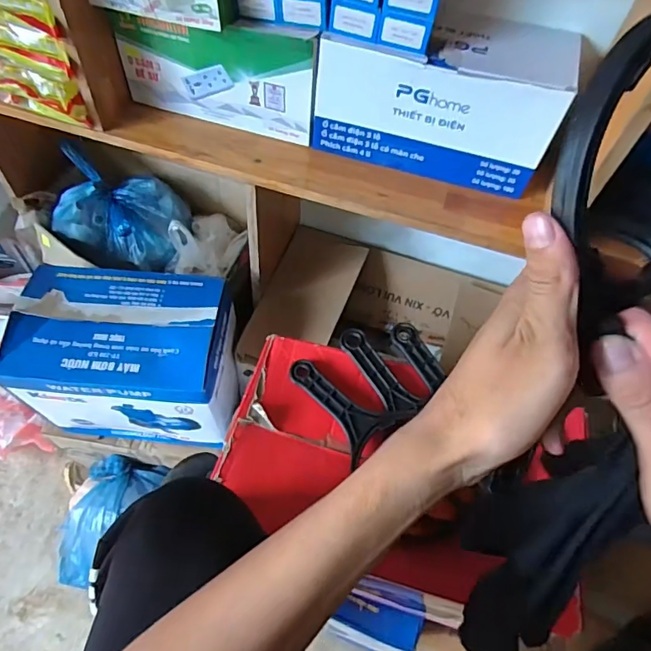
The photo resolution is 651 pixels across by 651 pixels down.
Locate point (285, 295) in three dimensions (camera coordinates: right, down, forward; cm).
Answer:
(-7.5, -5.5, 88.8)

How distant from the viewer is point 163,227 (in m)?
0.903

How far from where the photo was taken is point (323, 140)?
2.172ft

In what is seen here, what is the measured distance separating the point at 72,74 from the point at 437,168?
0.481 metres

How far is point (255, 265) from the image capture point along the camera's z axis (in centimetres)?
79.8

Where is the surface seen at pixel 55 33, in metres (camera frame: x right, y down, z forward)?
(-0.319, -0.345, 0.554)

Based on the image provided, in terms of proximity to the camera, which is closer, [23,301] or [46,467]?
[23,301]

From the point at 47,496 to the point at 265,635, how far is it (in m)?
1.013

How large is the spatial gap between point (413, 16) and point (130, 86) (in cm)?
40.8

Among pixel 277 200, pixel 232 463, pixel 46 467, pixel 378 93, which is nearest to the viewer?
pixel 232 463

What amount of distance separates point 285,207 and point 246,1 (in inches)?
14.17

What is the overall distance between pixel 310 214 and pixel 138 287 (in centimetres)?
36.0

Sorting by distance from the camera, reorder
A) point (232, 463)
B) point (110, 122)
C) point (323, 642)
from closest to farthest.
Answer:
point (232, 463), point (110, 122), point (323, 642)

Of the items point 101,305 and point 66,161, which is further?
point 66,161

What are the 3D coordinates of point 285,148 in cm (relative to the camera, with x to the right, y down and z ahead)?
(-5.8, -24.9, 68.3)

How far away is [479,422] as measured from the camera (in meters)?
0.231

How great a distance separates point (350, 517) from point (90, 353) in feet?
1.922

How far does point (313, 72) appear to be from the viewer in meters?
0.587

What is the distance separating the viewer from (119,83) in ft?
2.184

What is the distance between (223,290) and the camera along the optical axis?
0.757m

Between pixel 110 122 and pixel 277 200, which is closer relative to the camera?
pixel 110 122

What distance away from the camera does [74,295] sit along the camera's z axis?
2.412 ft

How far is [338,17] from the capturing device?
54.2cm
